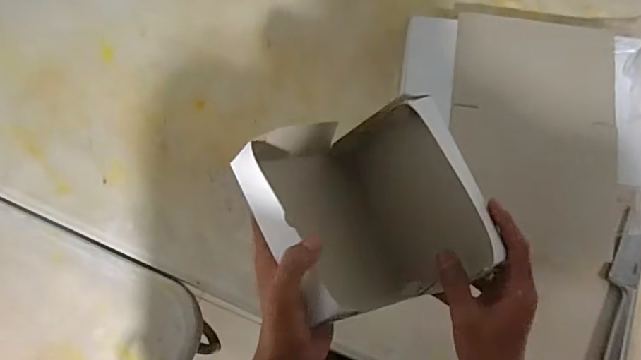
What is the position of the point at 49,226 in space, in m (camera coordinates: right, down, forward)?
(-0.386, 0.067, 0.692)

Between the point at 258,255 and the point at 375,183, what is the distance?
14.7 centimetres

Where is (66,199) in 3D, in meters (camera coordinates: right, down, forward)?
(-0.372, 0.028, 0.708)

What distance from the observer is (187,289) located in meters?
0.677

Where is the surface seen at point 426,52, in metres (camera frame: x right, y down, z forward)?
(0.160, -0.193, 0.736)

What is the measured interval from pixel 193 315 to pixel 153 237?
5.02 inches

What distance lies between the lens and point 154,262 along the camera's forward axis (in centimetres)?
68.7

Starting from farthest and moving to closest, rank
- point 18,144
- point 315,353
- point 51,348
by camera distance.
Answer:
point 18,144 → point 51,348 → point 315,353

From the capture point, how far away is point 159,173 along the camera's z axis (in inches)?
28.79

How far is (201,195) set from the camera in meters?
0.727

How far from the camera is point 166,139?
74.8cm

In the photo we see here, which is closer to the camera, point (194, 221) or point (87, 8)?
point (194, 221)

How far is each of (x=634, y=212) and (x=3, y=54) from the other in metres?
0.969

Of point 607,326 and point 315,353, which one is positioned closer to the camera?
point 315,353

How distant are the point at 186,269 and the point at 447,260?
1.319ft

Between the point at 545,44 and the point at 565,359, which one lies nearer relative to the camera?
the point at 565,359

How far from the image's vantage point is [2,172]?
713 millimetres

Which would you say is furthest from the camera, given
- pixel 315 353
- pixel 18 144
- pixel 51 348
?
pixel 18 144

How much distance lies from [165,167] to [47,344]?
287 millimetres

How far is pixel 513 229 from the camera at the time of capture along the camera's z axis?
16.41 inches

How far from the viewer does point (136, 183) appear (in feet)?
2.374

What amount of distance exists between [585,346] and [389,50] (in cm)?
51.6

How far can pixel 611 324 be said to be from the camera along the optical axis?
0.667 m
